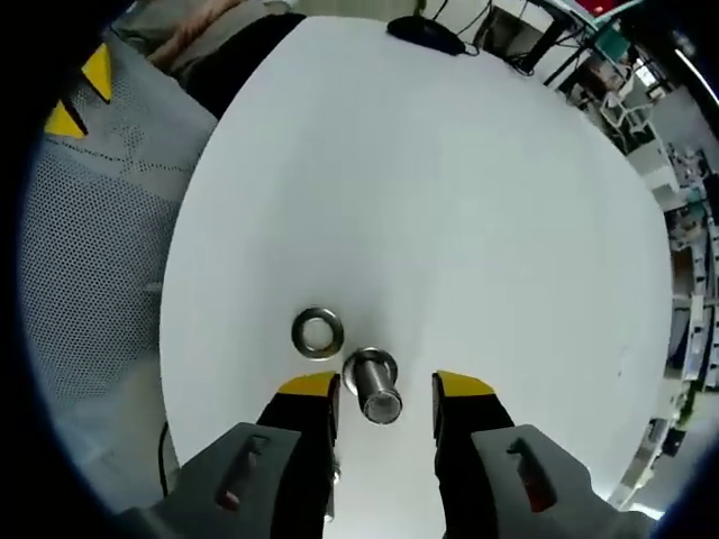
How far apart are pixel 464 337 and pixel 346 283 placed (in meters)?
0.100

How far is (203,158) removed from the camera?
15.8 cm

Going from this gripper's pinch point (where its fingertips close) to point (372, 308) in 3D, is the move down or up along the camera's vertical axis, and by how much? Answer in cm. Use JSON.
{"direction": "up", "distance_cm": 2.8}

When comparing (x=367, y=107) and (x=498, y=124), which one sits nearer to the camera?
(x=367, y=107)

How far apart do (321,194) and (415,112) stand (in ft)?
0.413

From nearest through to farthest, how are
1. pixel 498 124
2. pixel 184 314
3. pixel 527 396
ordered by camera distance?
pixel 184 314 < pixel 527 396 < pixel 498 124

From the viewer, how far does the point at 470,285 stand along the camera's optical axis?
17.8cm

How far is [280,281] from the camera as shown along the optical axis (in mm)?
158

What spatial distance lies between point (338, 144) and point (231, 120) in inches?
4.63

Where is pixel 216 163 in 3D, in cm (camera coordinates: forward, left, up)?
(16.0, 14.2, 9.4)

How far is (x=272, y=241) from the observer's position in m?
0.160

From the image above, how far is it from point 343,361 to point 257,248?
0.334 ft

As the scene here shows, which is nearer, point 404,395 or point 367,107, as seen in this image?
point 404,395

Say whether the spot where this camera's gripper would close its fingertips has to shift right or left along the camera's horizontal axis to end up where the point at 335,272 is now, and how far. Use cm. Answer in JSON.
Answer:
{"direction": "left", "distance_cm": 4.0}

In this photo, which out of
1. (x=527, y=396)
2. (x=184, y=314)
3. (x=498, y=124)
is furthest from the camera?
(x=498, y=124)

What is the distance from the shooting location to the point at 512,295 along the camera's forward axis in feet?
0.601

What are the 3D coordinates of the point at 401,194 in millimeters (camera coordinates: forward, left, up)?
(178, -20, 58)

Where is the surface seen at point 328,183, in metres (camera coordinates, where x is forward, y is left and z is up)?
(0.171, 0.036, 0.066)

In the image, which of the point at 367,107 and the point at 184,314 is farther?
the point at 367,107

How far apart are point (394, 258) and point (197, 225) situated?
0.164 meters

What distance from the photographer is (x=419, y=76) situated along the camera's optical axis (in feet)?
0.664

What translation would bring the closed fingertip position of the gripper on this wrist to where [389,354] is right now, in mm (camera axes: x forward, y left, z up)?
(30, 2, -4)

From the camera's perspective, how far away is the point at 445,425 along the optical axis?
2.64 inches

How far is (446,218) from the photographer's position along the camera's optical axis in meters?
0.182

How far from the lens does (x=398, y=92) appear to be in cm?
19.4

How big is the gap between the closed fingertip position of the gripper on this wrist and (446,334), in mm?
60

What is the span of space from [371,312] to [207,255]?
0.135 metres
